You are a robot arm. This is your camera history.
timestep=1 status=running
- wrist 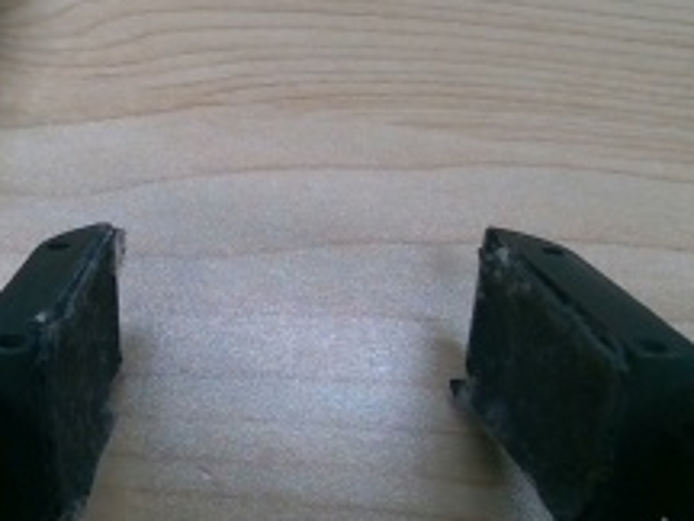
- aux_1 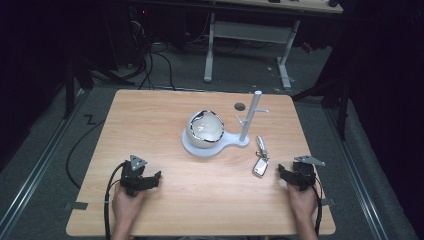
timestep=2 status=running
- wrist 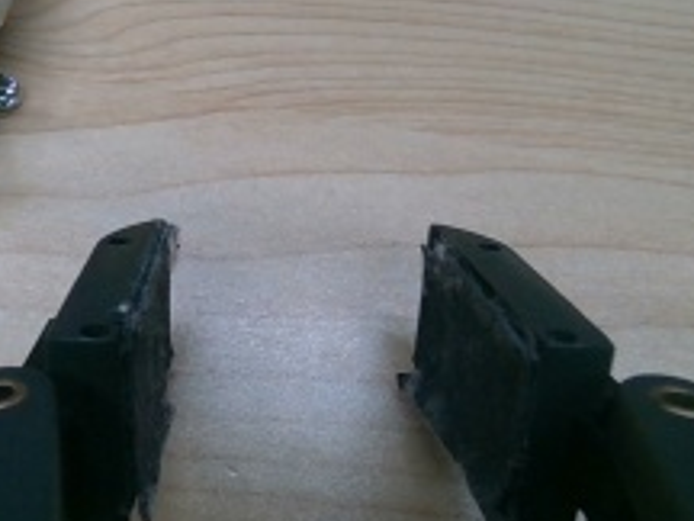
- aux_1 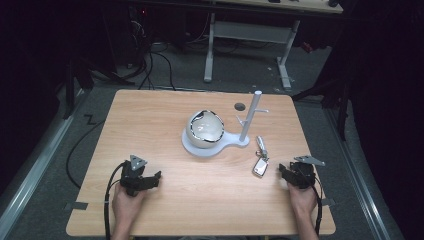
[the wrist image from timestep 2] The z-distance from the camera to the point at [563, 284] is 5.0 inches.
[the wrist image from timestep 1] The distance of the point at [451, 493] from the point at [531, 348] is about 1.3 inches.
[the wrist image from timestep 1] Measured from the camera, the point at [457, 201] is 5.1 inches away.
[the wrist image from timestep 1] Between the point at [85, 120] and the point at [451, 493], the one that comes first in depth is the point at [451, 493].
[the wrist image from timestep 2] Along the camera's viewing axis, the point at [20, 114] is 5.1 inches out.
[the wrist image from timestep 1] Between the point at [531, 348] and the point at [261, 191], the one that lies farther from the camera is the point at [261, 191].
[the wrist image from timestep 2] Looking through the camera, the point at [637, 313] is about 4.9 inches away.
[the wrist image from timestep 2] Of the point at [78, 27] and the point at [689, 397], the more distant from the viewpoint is the point at [78, 27].
